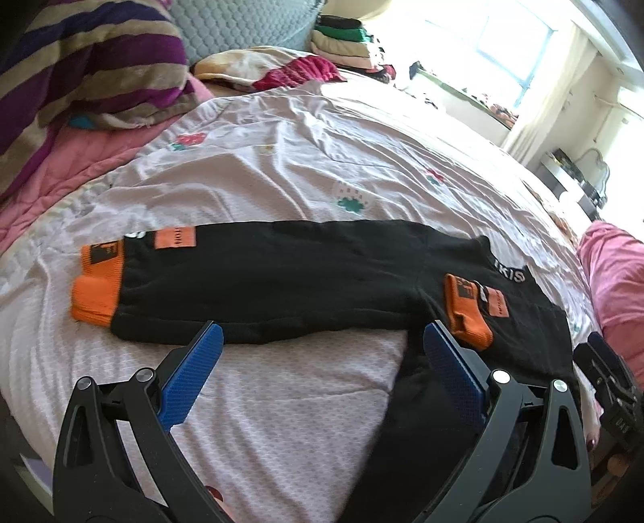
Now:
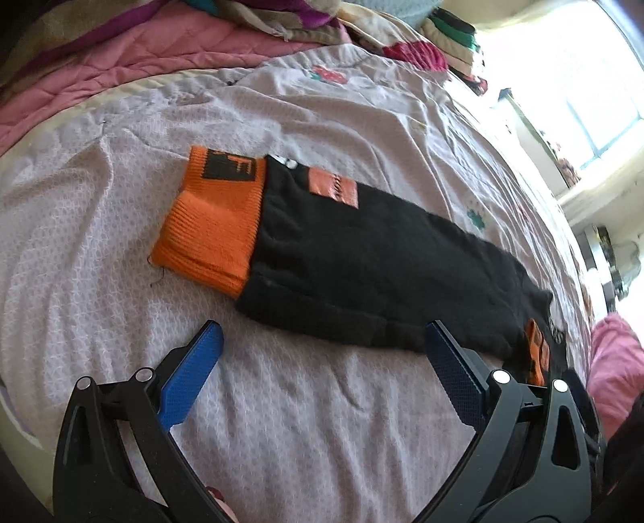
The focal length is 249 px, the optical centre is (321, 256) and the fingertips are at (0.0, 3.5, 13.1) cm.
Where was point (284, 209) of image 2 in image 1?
[137, 267]
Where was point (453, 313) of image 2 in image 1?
[306, 303]
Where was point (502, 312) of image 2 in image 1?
[377, 283]
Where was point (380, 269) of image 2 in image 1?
[208, 287]
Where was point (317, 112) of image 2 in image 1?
[170, 182]
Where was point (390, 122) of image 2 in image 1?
[229, 161]
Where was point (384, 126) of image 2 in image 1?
[225, 167]
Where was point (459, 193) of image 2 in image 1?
[326, 188]
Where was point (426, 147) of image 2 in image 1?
[276, 165]
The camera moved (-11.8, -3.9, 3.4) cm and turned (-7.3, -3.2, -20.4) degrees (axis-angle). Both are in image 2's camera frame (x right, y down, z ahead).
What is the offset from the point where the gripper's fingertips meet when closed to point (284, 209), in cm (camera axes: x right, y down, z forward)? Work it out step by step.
Match in image 1: (137, 267)
Lens distortion: too large to triangulate
Estimated depth ≈ 14.3 cm
Right of the camera = (x - centre x) · depth / focal length = (284 - 321) · 14.3 / 249 = -2.1 cm
Down from the camera = (y - centre y) · depth / focal length = (209 - 256) · 14.3 / 249 = -2.7 cm
Offset = (right, down, depth) - fingertips = (-2.1, -2.7, 14.3) - (0.0, 3.5, 13.1) = (-2.1, -6.2, 1.2) cm
Between the fingers? no
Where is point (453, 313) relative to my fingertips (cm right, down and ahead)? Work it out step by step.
Match in image 1: (306, 303)
Lens distortion: too large to triangulate
Estimated depth ≈ 16.5 cm
Right of the camera ≈ 10.0 cm
Down from the camera ≈ 4.3 cm
Offset = (right, down, depth) - fingertips = (10.0, 4.3, 16.5) - (0.0, 3.5, 13.1) = (10.0, 0.8, 3.4) cm
Between the fingers? no
